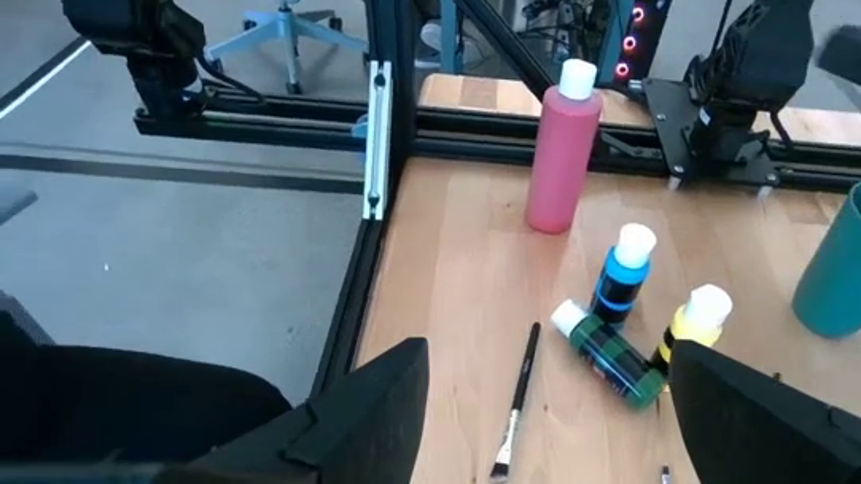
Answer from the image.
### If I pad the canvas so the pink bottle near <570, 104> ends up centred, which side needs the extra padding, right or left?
Right.

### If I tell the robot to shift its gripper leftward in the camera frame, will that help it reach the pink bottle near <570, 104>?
No.

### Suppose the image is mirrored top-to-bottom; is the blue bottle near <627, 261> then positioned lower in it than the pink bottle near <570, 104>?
No.

